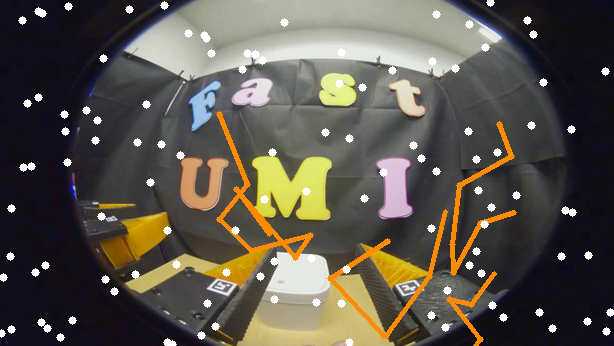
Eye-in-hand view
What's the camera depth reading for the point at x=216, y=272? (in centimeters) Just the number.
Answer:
8.0
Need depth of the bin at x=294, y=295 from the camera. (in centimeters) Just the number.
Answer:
24.3
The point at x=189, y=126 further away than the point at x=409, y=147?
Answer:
yes
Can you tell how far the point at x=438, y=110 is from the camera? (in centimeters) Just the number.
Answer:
62.2
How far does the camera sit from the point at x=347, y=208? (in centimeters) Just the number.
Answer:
66.3
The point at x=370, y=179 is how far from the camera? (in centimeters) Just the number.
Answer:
67.0
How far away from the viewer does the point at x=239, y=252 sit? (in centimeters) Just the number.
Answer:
65.2
